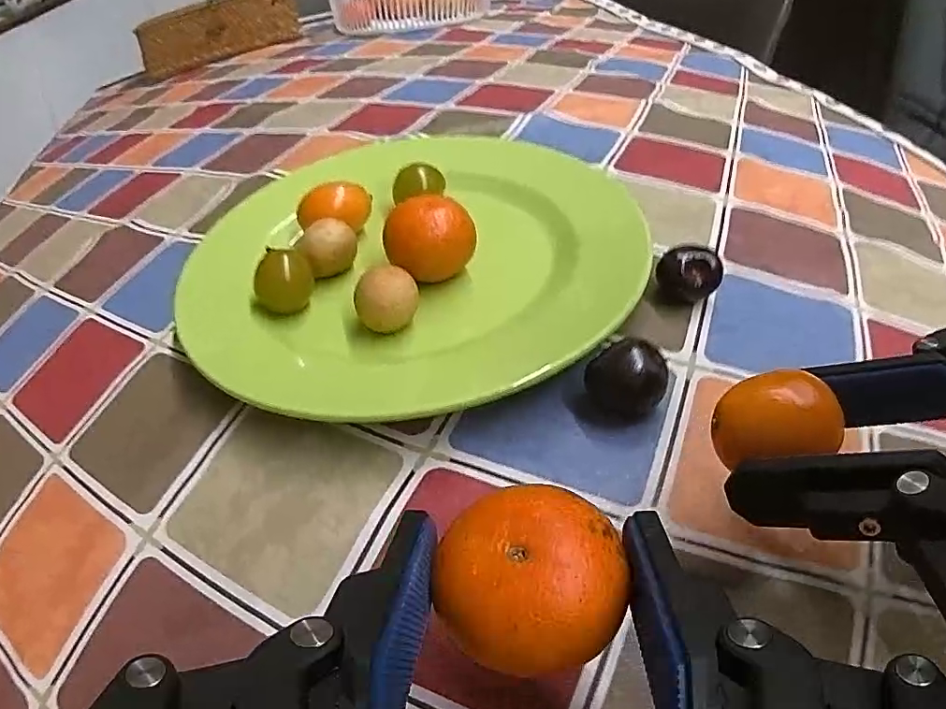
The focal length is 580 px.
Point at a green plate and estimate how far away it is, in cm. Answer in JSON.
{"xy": [559, 273], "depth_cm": 24.2}
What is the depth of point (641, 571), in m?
0.101
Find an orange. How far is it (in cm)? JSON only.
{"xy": [532, 569], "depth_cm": 10.0}
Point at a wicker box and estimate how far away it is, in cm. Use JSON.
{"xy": [231, 24], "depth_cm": 63.7}
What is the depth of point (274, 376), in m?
0.189
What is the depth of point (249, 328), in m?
0.213
